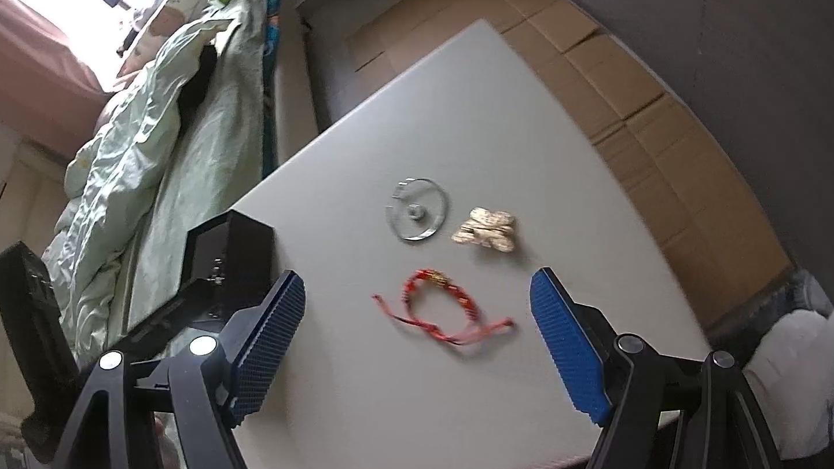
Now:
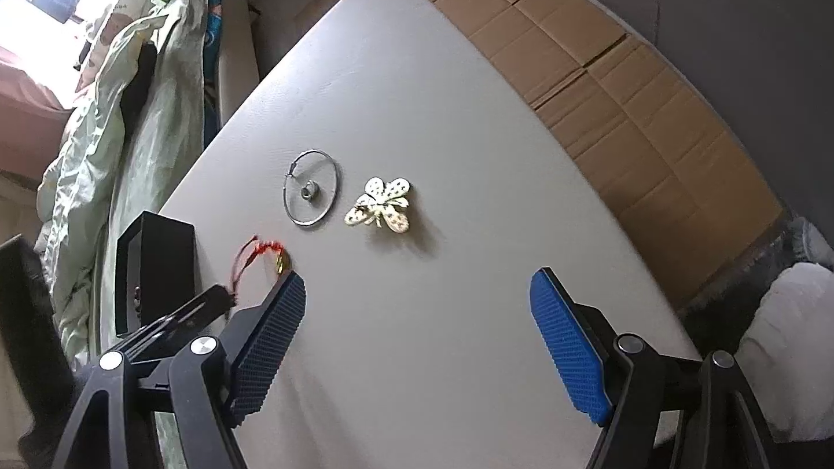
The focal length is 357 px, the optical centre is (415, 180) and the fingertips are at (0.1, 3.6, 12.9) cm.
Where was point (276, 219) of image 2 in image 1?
[373, 232]
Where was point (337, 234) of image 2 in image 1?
[440, 249]
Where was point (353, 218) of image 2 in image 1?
[461, 238]
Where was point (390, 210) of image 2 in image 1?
[497, 234]
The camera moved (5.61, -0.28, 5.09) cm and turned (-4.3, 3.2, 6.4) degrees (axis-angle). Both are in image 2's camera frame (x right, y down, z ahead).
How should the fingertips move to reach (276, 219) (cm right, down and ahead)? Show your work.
In image 1: (373, 232)
Lens distortion: too large to triangulate
Estimated depth: about 24.3 cm
Right of the camera: about -10.1 cm
Down from the camera: about 2.8 cm
From the fingertips = (right, down, depth) - fingertips = (-10.1, 2.8, 24.3) - (0.1, 3.6, 12.9) = (-10.2, -0.8, 11.4) cm
Would the fingertips close on that exact spot? no
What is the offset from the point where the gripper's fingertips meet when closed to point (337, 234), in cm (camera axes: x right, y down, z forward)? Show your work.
In image 1: (440, 249)
Lens distortion: small
Corrected for the turn = (440, 249) rotated by (4.3, -3.2, -6.4) degrees = (426, 219)
Disparity in x = 426 - 337 = 89 px
Pixels from centre = 426 - 415 = 11 px
Depth = (focal length * move right - pixels from centre * move ahead) / disparity = (357 * 5.61 - 11 * 5.09) / 89 = (2002.77 - 55.99) / 89 = 1946.78 / 89 = 21.9 cm
Right of the camera: about -4.9 cm
Down from the camera: about 3.4 cm
From the fingertips = (right, down, depth) - fingertips = (-4.9, 3.4, 21.9) - (0.1, 3.6, 12.9) = (-5.0, -0.2, 9.0) cm
Would the fingertips close on that exact spot? no
